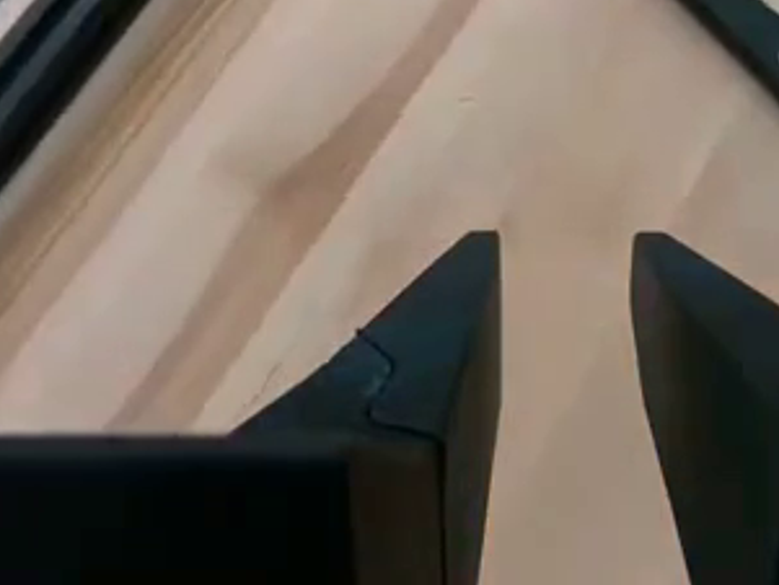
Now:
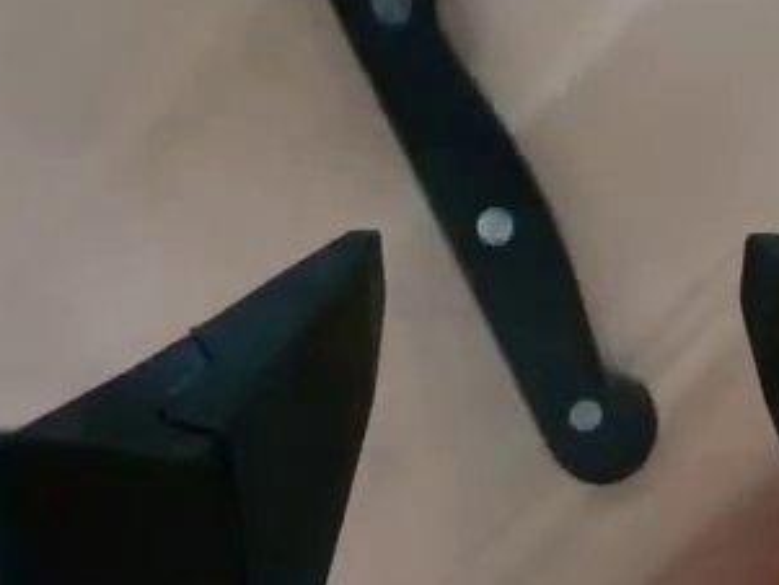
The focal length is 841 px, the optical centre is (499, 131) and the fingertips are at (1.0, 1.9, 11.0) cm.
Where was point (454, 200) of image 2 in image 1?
[759, 49]
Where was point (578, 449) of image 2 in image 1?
out of view
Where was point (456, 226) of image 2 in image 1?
[768, 65]
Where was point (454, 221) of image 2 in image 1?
[765, 62]
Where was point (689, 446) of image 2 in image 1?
out of view
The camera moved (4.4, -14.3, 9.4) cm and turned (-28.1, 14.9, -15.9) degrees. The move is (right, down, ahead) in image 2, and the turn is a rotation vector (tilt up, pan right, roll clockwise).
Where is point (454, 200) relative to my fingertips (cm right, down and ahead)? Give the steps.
Same point in image 1: (759, 49)
Lens distortion: small
Without the rotation = (759, 49) rotated by (28.1, -14.9, 15.9) degrees = (630, -348)
Parallax in y = -348 - 200 = -548 px
Pixels from centre = -348 - 131 = -479 px
Depth = (focal length * move down - pixels from centre * move ahead) / parallax = (841 * (-14.3) - (-479) * 9.4) / (-548) = (-12026.3 - (-4502.6)) / (-548) = -7523.7 / (-548) = 13.7 cm
Right of the camera = (x - centre x) * depth / focal length = (454 - 499) * 13.7 / 841 = -0.7 cm
Down from the camera = (y - centre y) * depth / focal length = (200 - 131) * 13.7 / 841 = 1.1 cm
Offset = (right, down, depth) - fingertips = (-0.7, 1.1, 13.7) - (1.0, 1.9, 11.0) = (-1.7, -0.8, 2.7) cm
If I closed now, would that point be between the fingertips? no
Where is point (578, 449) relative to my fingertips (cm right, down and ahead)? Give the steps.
Same point in image 1: out of view, so can't triangulate
Depth by eye: about 15.3 cm
Right of the camera = (x - centre x) * depth / focal length = (578 - 499) * 15.3 / 841 = 1.4 cm
Down from the camera = (y - centre y) * depth / focal length = (449 - 131) * 15.3 / 841 = 5.8 cm
Offset = (right, down, depth) - fingertips = (1.4, 5.8, 15.3) - (1.0, 1.9, 11.0) = (0.4, 3.9, 4.3) cm
If I closed now, would that point be between the fingertips? no
